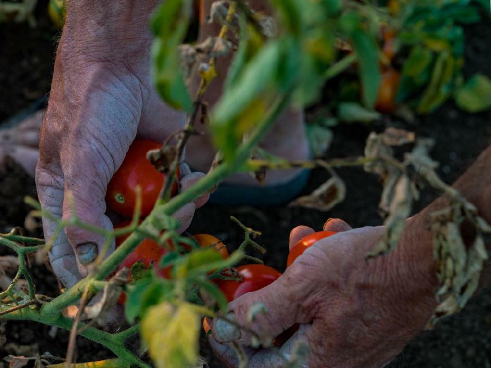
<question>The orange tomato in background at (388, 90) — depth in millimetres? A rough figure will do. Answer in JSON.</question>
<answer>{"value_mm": 1231}</answer>
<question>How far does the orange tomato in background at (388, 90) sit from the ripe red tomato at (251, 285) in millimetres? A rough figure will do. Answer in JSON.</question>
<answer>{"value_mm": 562}</answer>
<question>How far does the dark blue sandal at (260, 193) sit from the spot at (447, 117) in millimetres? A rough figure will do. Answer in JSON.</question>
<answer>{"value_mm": 306}</answer>
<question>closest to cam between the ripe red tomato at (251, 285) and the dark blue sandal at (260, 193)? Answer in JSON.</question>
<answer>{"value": "ripe red tomato"}</answer>
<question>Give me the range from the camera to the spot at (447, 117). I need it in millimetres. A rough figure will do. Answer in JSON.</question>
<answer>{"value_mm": 1270}</answer>
